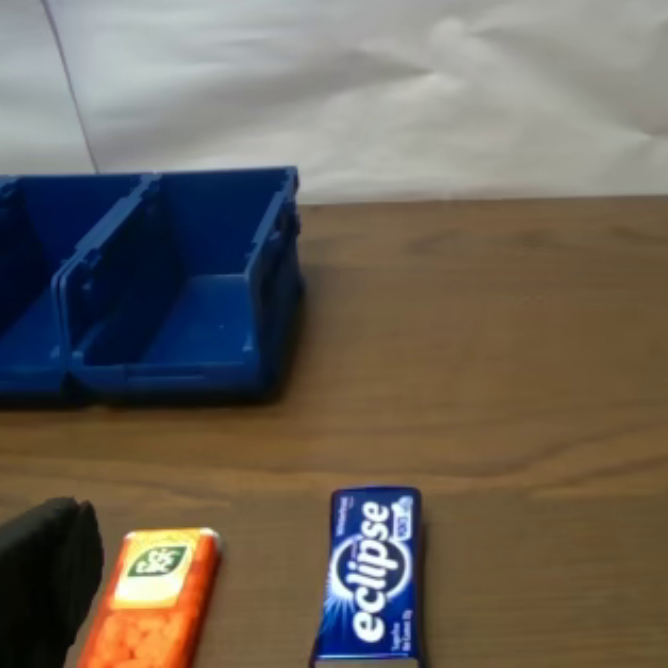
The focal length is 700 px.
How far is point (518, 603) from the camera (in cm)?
27.3
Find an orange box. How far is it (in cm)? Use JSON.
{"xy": [152, 607], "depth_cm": 25.8}
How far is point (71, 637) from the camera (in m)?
0.090
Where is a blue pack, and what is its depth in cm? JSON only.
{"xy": [371, 622], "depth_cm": 24.4}
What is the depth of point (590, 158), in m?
0.588
